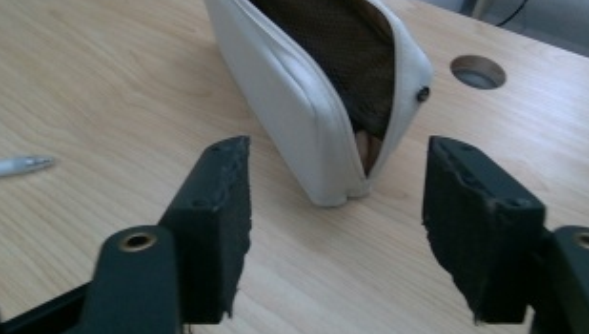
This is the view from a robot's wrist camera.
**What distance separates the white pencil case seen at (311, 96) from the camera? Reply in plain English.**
The white pencil case seen at (311, 96) is at a depth of 207 mm.

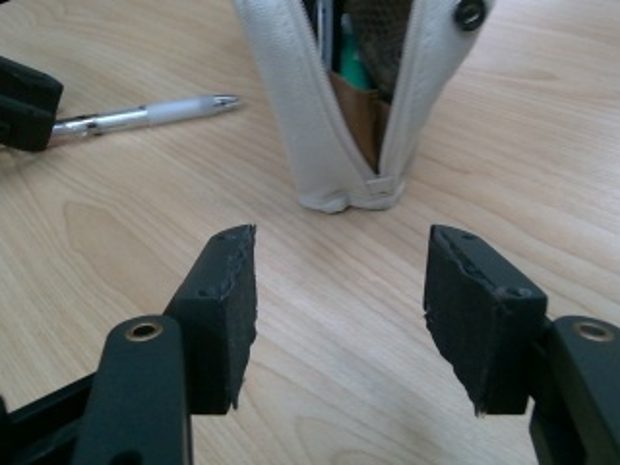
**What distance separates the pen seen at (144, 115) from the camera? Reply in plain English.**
The pen seen at (144, 115) is at a depth of 239 mm.

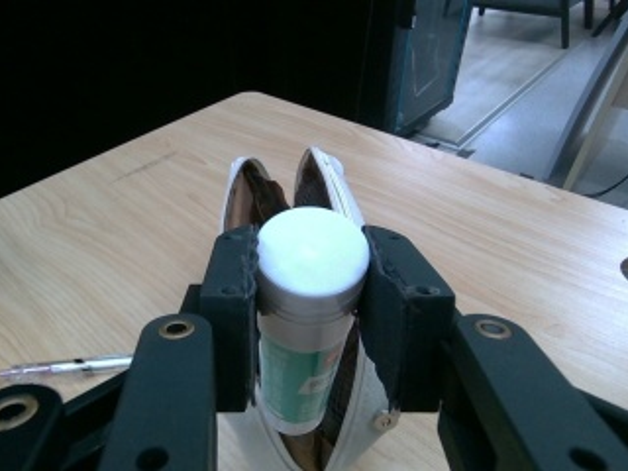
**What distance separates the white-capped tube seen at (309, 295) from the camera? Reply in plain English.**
The white-capped tube seen at (309, 295) is at a depth of 89 mm.

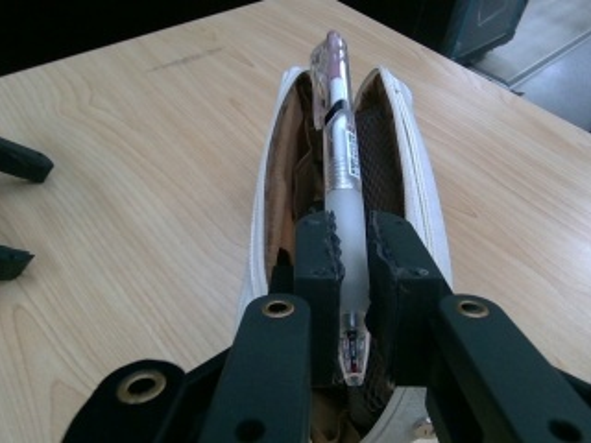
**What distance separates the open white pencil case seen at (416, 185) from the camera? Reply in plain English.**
The open white pencil case seen at (416, 185) is at a depth of 164 mm.

